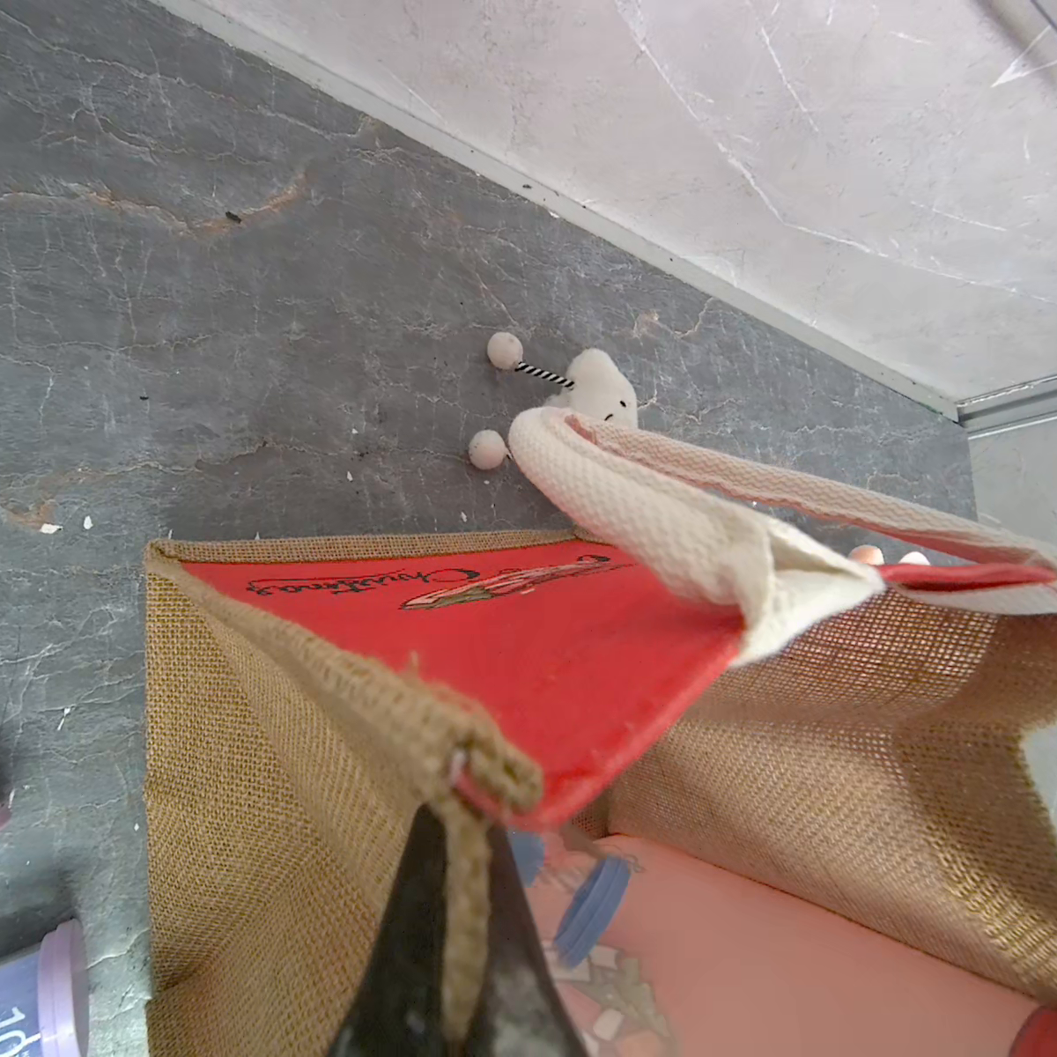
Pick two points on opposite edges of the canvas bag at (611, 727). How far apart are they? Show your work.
Real size ≈ 31.1 cm
Opposite edges: (147, 736), (1055, 719)
Size in the image = √((1055 - 147)² + (736 - 719)²) = 908 px
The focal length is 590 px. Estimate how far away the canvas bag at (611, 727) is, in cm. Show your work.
Depth = focal length × real size / size in the image = 590 × 31.1 / 908 = 20.2 cm
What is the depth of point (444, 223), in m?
0.381
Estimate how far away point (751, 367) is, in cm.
50.5
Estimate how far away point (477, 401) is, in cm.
36.9
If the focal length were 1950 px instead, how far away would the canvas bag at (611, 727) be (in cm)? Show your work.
Depth = focal length × real size / size in the image = 1950 × 31.1 / 908 = 66.8 cm
